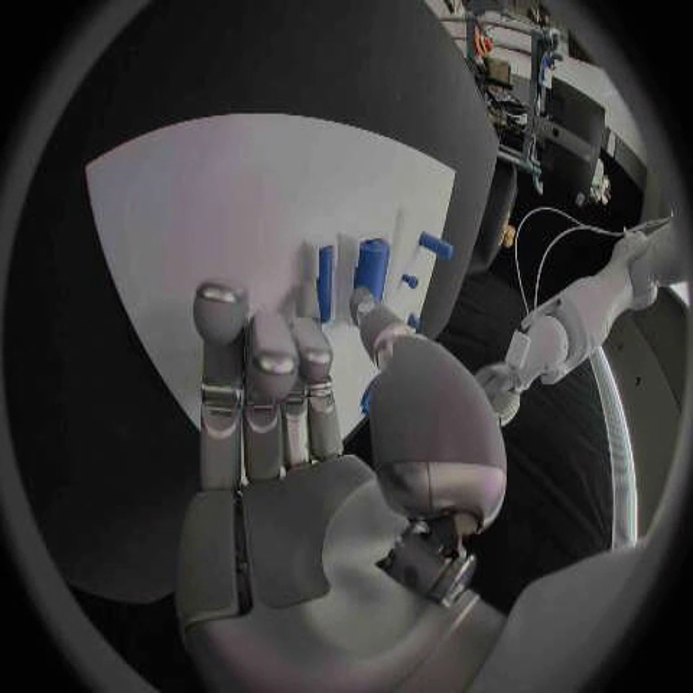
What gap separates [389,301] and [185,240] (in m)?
0.214

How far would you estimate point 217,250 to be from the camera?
86 mm

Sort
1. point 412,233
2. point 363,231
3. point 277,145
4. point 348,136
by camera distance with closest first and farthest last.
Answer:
point 277,145 < point 348,136 < point 363,231 < point 412,233

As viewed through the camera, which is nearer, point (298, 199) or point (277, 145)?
point (277, 145)

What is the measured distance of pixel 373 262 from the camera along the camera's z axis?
0.136m

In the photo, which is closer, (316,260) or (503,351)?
(316,260)

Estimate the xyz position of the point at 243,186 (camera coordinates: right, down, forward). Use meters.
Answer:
(-0.050, -0.066, 0.080)

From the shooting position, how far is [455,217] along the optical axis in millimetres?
305

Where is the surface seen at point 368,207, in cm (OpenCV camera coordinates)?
(2.4, -9.2, 14.6)

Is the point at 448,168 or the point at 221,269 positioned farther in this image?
the point at 448,168

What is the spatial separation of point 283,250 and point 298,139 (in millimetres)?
56

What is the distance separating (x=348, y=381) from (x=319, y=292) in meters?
0.148

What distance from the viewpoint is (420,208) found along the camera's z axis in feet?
0.653

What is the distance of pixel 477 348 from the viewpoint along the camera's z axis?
1.209 meters

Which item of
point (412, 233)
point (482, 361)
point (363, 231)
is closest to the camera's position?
point (363, 231)

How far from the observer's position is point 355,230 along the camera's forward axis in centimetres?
14.9

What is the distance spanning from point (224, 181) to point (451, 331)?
58.37 inches

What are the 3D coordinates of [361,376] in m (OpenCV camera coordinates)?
(0.033, 0.038, 0.293)

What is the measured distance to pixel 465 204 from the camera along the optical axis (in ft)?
1.046

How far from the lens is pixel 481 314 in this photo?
1475mm

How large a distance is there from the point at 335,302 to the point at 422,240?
0.442ft

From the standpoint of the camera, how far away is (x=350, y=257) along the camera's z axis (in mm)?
159
